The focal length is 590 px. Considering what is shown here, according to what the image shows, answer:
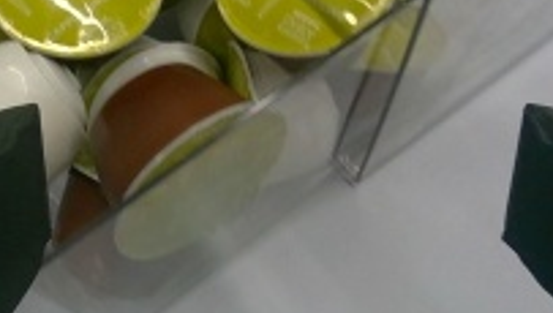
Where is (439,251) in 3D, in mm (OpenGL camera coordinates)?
(59, -34, -224)

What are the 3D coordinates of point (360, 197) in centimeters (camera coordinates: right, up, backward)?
(3.2, -1.5, -23.2)

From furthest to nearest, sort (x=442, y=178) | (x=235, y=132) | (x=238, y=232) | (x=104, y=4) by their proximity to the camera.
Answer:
1. (x=442, y=178)
2. (x=238, y=232)
3. (x=104, y=4)
4. (x=235, y=132)

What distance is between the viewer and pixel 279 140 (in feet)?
0.505

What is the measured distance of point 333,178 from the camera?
235mm

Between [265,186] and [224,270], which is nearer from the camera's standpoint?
[265,186]

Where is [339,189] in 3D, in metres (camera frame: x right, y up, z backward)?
(0.024, -0.012, -0.233)

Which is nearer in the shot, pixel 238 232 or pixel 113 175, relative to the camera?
pixel 113 175

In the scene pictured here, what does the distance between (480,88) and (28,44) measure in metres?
0.183

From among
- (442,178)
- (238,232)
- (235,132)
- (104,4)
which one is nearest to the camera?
(235,132)

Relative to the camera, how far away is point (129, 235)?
0.440 ft

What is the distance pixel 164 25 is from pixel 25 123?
0.131 metres

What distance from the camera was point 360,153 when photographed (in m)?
0.225

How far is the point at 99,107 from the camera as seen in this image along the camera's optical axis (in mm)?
152

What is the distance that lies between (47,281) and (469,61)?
0.562 ft

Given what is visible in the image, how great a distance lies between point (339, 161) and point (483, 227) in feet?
0.190

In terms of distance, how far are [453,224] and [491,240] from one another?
0.047 ft

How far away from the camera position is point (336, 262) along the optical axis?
0.724ft

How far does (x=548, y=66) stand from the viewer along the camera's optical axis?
263 millimetres

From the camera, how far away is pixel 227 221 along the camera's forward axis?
183mm

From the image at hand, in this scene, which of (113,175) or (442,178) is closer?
(113,175)

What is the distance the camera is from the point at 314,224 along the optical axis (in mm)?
226

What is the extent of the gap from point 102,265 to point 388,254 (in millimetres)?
118
